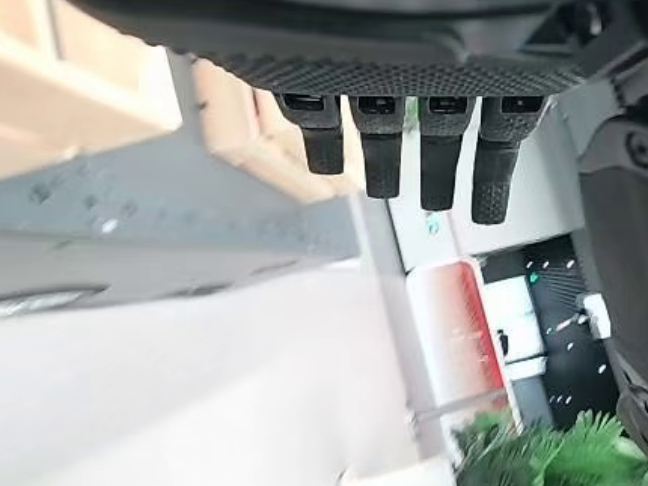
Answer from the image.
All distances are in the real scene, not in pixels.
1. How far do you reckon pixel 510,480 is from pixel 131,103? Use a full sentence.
A straight line from pixel 510,480 to pixel 131,103 would be 1.451 m long.
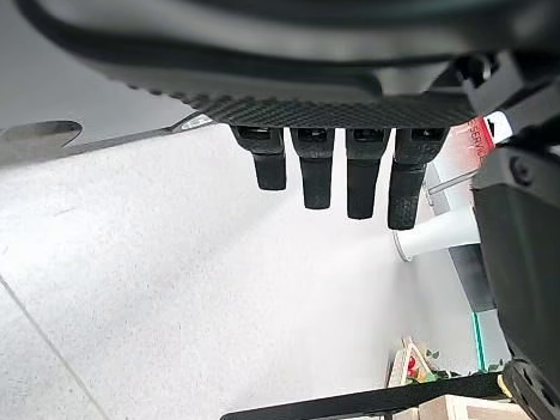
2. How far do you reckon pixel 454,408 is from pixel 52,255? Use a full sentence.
A straight line from pixel 454,408 to pixel 52,255 would be 0.543 m long.
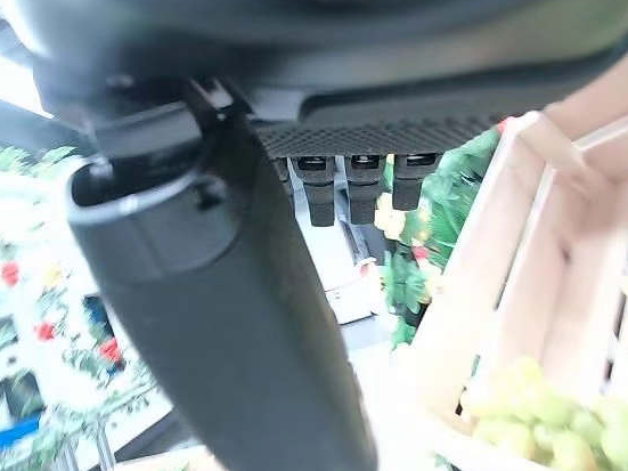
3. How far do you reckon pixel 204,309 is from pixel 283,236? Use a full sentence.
A straight line from pixel 204,309 to pixel 283,236 would be 0.019 m long.
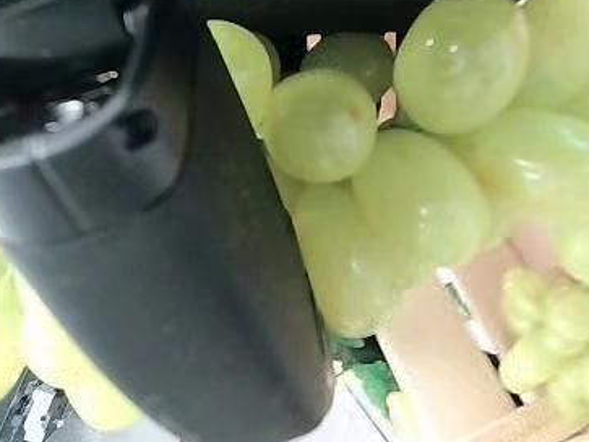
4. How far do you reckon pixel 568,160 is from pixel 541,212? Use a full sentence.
A straight line from pixel 568,160 to pixel 541,212 would be 0.011 m long.
